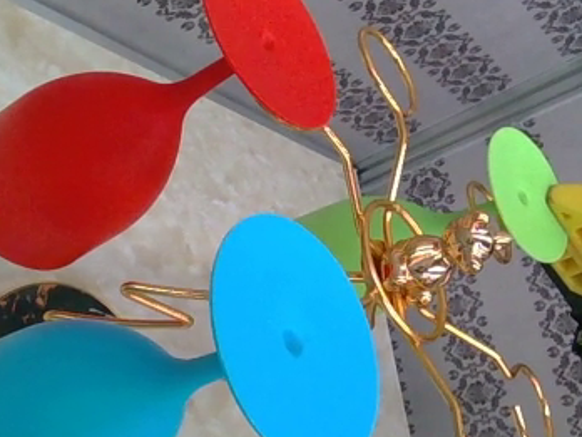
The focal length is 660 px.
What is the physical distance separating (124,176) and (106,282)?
0.275 m

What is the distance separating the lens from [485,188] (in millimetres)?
368

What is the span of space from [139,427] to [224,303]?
0.075 m

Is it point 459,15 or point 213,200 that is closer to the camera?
point 213,200

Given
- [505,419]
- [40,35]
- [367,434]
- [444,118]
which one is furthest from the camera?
[444,118]

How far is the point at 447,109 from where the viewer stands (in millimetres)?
933

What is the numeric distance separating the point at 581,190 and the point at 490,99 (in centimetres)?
58.0

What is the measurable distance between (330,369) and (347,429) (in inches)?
0.72

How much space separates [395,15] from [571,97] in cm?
29.4

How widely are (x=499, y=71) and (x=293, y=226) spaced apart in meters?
0.731

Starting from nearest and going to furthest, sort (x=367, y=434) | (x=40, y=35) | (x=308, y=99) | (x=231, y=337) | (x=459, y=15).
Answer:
(x=231, y=337), (x=367, y=434), (x=308, y=99), (x=40, y=35), (x=459, y=15)

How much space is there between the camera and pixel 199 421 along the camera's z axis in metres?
0.561

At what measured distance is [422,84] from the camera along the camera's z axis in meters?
0.870

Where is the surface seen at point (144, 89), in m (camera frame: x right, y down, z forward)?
(-0.062, -0.054, 0.275)

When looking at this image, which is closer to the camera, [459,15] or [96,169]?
[96,169]

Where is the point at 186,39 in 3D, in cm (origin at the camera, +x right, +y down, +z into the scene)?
(-11.3, -19.1, 70.8)

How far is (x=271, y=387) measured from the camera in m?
0.174

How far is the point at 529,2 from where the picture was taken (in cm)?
75.3

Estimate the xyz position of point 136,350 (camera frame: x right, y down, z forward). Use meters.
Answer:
(-0.055, 0.047, 0.227)

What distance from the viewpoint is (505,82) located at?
0.893 meters

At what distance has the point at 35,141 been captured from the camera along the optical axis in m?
0.275

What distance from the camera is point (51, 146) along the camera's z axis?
273 millimetres

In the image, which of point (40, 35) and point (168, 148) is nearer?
point (168, 148)
